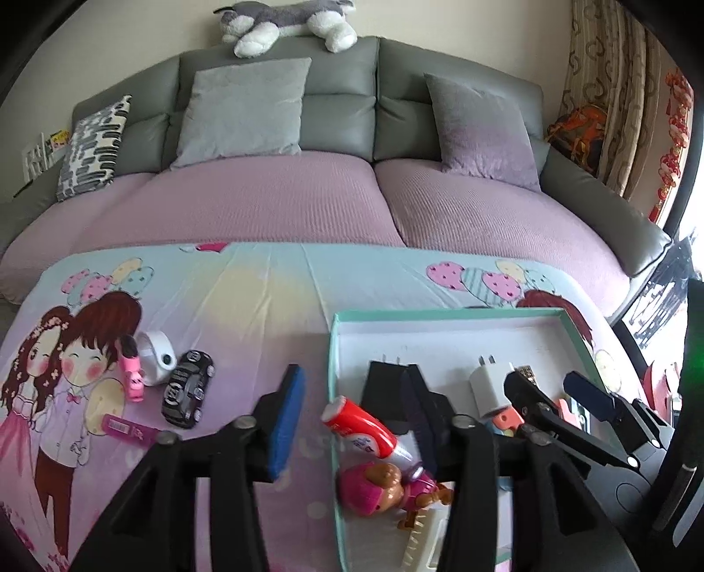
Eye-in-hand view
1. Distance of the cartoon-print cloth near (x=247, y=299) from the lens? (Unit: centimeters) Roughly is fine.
Roughly 28cm
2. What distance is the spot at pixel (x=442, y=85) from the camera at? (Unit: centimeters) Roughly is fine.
Roughly 63cm
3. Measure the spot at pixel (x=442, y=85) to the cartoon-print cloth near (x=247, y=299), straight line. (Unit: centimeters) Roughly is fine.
Roughly 90cm
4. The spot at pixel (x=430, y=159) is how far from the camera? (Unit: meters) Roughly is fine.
Roughly 0.78m
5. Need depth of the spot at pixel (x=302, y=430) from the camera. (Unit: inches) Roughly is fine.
Roughly 8in
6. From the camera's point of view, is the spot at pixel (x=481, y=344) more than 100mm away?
Yes
